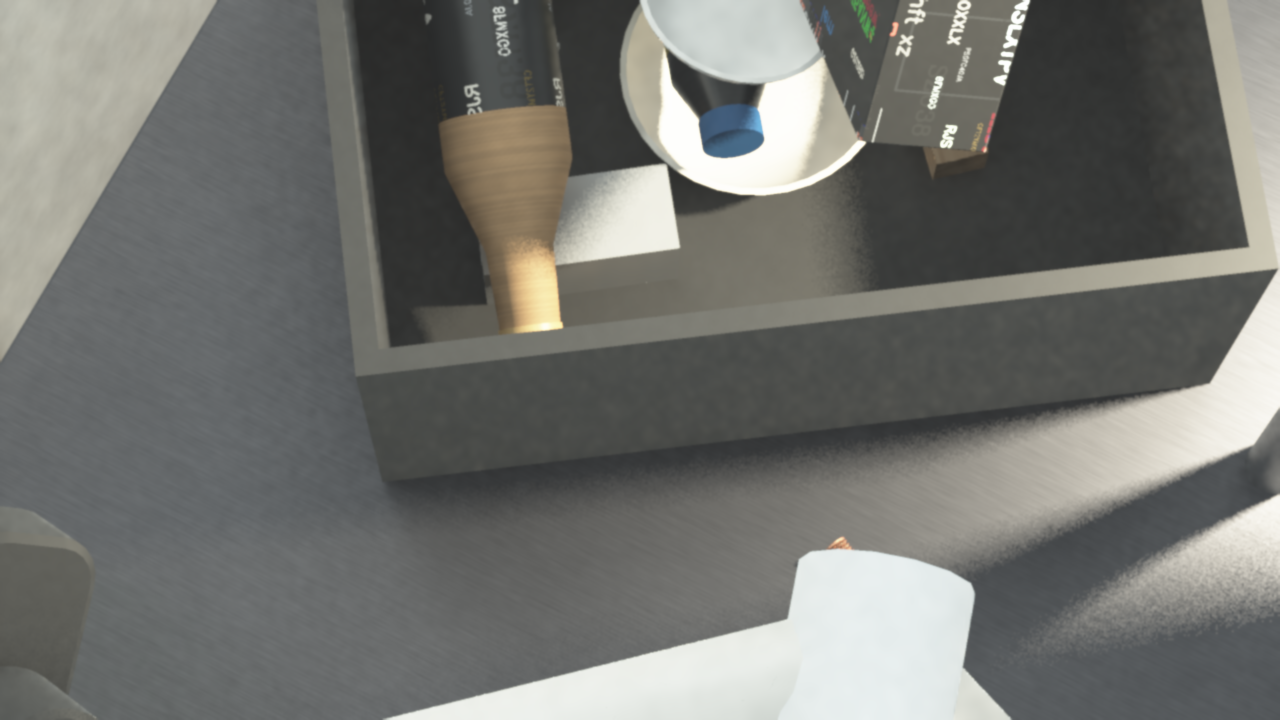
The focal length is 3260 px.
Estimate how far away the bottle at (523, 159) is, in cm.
151.4
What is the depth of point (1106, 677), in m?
1.525
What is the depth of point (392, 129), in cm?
160.1
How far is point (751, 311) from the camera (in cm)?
139.8
